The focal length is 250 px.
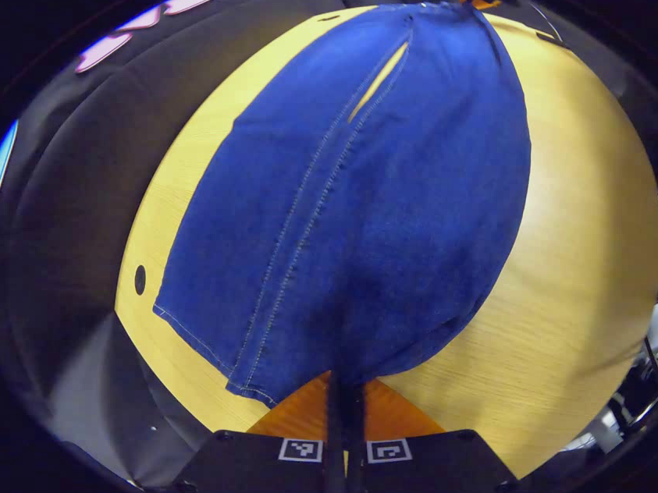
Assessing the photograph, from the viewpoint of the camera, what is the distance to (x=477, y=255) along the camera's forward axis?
0.16 metres

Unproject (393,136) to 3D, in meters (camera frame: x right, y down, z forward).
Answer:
(0.060, -0.125, 0.218)

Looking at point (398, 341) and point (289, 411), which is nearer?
point (289, 411)

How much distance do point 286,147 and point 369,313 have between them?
231 millimetres

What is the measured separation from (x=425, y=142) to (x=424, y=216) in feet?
0.28

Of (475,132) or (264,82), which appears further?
(264,82)

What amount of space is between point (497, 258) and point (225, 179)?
332mm

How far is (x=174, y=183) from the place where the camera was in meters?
0.39

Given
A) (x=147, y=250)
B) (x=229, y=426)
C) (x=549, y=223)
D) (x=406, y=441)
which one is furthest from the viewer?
(x=147, y=250)

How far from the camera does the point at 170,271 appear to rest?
318mm

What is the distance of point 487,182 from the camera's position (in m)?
0.17

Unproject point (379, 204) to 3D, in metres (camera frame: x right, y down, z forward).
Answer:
(0.042, -0.040, 0.203)

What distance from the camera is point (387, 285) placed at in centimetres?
18.3

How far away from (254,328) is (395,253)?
15.4 cm

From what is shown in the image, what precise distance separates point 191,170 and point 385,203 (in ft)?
1.17

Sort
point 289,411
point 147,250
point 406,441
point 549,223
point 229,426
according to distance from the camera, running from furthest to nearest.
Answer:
1. point 147,250
2. point 229,426
3. point 549,223
4. point 289,411
5. point 406,441

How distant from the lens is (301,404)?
0.10m

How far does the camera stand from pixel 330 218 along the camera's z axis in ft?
0.73

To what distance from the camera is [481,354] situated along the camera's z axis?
0.462 ft

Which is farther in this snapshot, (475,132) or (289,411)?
(475,132)

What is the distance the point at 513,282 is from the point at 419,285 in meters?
0.07

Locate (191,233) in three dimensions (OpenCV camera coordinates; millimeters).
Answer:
(-194, -24, 315)

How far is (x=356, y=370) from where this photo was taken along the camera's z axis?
170 millimetres
